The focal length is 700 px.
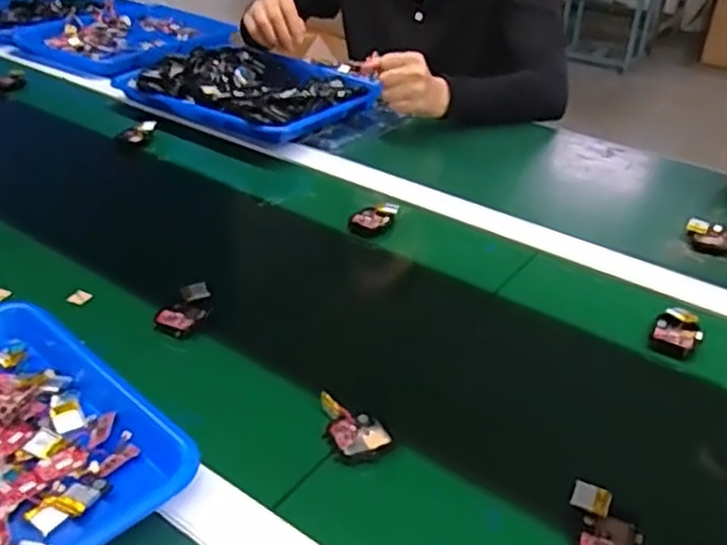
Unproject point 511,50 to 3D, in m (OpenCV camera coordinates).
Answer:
(0.214, -0.322, 1.014)

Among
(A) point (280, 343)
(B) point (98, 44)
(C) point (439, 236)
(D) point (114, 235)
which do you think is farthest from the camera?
(D) point (114, 235)

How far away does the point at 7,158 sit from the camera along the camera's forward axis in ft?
4.539

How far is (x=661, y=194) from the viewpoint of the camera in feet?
2.787

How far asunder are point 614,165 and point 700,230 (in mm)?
200

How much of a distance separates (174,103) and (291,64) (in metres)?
0.210

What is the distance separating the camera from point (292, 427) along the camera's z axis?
571mm

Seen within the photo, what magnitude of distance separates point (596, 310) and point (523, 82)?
0.456m

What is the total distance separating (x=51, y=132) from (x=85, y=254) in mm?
279

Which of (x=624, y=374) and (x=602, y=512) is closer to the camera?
(x=602, y=512)

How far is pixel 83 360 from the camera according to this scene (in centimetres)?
52.5

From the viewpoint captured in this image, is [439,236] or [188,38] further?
[188,38]

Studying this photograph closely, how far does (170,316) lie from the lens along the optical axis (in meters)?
0.568

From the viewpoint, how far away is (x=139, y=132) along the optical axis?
0.856m

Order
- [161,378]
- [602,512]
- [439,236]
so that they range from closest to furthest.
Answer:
1. [602,512]
2. [161,378]
3. [439,236]

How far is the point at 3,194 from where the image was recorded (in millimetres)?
1451

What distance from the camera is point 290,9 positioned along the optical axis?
3.067ft

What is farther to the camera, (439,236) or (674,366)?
(439,236)

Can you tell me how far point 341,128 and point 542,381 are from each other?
1.367 feet

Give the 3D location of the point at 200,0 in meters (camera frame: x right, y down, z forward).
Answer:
(-0.475, -0.795, 2.041)

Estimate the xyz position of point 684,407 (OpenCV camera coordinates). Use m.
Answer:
(0.356, 0.150, 0.776)

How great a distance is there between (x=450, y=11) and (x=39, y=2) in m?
0.731

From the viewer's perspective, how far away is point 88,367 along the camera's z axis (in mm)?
517
